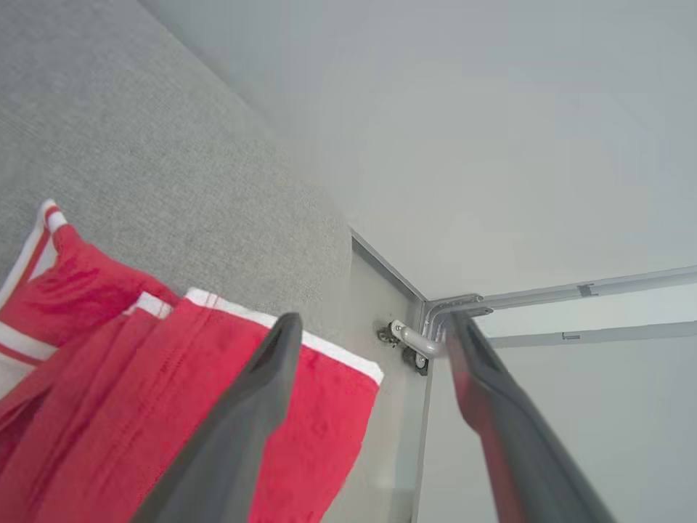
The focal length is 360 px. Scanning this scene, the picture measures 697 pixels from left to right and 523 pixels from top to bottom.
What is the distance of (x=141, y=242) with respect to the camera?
22.5 centimetres

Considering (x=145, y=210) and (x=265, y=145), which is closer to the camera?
(x=145, y=210)

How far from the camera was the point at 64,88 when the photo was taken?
0.21 metres

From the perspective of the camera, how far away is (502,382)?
3.08 inches

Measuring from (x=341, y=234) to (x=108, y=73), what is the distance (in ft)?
0.79

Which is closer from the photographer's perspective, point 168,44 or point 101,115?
point 101,115

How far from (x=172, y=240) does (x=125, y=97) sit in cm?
10.0

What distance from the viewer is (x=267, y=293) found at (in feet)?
0.96

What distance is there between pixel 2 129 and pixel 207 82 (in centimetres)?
15.2

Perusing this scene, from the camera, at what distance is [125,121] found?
235 millimetres

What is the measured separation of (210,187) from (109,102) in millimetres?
80

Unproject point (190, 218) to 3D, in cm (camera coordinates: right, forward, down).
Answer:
(-11.0, 25.5, -3.0)

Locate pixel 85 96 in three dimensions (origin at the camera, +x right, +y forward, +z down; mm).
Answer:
(-160, 219, -100)

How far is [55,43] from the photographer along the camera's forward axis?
0.21 meters

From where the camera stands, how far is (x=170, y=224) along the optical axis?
242mm

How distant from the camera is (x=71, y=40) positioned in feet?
0.72

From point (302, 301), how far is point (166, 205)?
0.14 metres

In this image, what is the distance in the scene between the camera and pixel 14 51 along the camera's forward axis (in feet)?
0.64

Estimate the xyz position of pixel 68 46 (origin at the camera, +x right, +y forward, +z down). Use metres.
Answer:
(-0.171, 0.218, -0.132)

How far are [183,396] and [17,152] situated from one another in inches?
6.04

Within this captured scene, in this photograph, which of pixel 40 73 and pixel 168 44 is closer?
pixel 40 73
